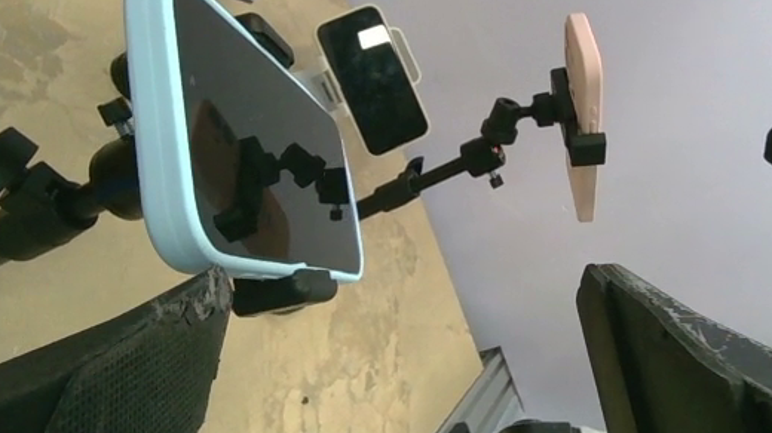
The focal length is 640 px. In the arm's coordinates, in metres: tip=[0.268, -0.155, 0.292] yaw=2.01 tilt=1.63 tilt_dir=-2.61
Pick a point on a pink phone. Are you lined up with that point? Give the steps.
Pink phone: at (582, 60)
Spot straight below the gripper: left of the picture
Gap right in the picture ≈ 0.132 m
Gap up in the picture ≈ 0.257 m
Picture right, in the arm's axes = (cos(yaw), sin(yaw)) = (cos(2.01), sin(2.01)) = (-0.425, 0.905)
Picture up, in the arm's axes = (-sin(yaw), cos(yaw)) = (-0.905, -0.425)
Move = gap right × picture right + gap up × picture up = 0.132 × (-0.425, 0.905) + 0.257 × (-0.905, -0.425) = (-0.289, 0.010) m
Target = tip + move = (0.268, -0.155) + (-0.289, 0.010) = (-0.021, -0.145) m
Length of the move = √((-0.289)² + 0.010²) = 0.289 m
Lined up (within 0.02 m)? 0.289 ≥ 0.02, so no
